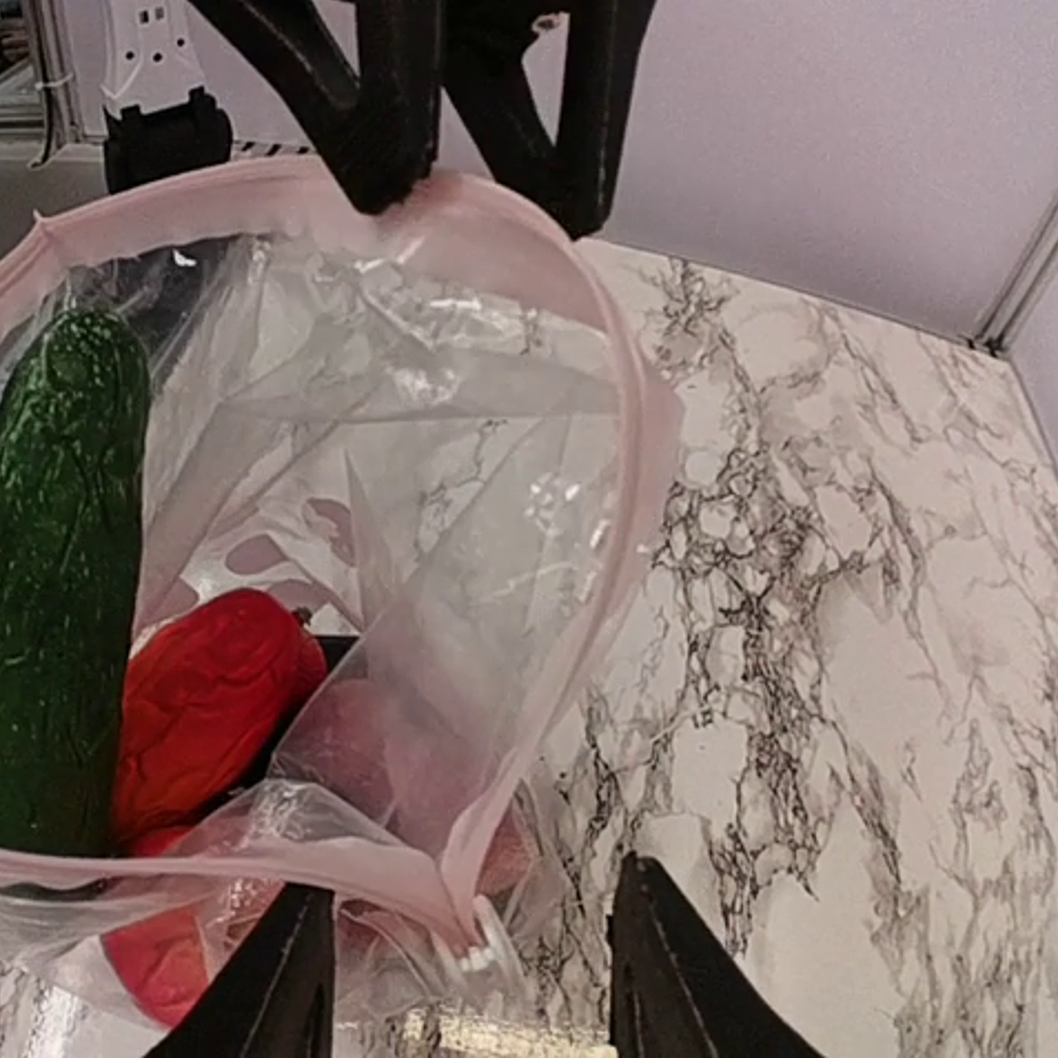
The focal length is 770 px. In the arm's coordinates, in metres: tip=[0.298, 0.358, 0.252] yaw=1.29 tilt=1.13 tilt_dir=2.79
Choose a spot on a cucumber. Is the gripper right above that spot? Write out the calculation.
Cucumber: pixel (27, 615)
Spot straight below the gripper: (391, 994)
Error right in the image: about -0.082 m
Error up in the image: about 0.051 m
Image right, in the arm's axes = (cos(yaw), sin(yaw)) = (cos(1.29), sin(1.29)) = (0.277, 0.961)
Image up, in the arm's axes = (-sin(yaw), cos(yaw)) = (-0.961, 0.277)
Move = error right * image right + error up * image up = -0.082 * (0.277, 0.961) + 0.051 * (-0.961, 0.277) = (-0.072, -0.065) m
Goal = tip + move = (0.298, 0.358) + (-0.072, -0.065) = (0.226, 0.293) m
Length of the move = sqrt((-0.072)^2 + (-0.065)^2) = 0.097 m
Lined up (within 0.02 m)? 0.097 >= 0.02, so no
